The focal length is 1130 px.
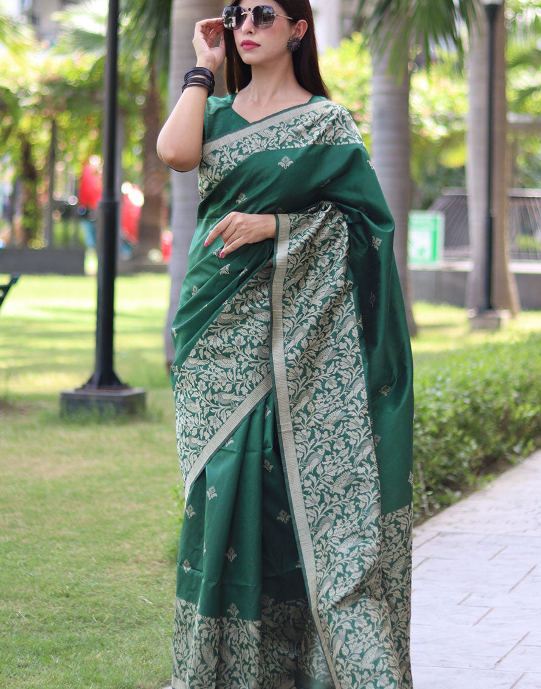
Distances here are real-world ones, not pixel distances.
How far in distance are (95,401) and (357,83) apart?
18.7 meters

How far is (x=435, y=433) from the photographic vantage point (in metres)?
5.94

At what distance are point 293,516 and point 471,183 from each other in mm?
12196

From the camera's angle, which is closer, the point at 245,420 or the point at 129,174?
the point at 245,420

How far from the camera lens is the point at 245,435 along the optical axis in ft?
9.95

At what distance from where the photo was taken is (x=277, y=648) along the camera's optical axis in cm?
309

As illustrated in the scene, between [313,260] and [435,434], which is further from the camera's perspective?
[435,434]

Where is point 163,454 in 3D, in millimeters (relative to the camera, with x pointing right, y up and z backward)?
(-632, -650, -6655)

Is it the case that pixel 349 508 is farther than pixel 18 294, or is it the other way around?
pixel 18 294

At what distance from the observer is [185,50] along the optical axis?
8.56m

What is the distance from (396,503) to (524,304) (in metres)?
15.3

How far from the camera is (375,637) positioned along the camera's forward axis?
284 cm

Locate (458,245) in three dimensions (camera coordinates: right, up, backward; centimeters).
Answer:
(328, 174, -1983)

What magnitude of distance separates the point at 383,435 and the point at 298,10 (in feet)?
3.86

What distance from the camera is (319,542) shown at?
2.97 metres

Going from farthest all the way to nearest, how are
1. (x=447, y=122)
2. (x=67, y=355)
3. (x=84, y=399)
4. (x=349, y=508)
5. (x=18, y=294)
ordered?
(x=447, y=122)
(x=18, y=294)
(x=67, y=355)
(x=84, y=399)
(x=349, y=508)

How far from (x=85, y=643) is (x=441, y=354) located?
291 inches

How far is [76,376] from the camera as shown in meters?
9.59

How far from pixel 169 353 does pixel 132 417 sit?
211 cm

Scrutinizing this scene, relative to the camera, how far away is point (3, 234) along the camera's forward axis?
3731 centimetres

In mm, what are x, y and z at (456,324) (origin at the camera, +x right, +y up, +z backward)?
(2414, 264, -14669)

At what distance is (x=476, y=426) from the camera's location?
647 cm

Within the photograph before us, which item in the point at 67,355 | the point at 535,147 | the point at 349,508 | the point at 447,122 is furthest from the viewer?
the point at 535,147
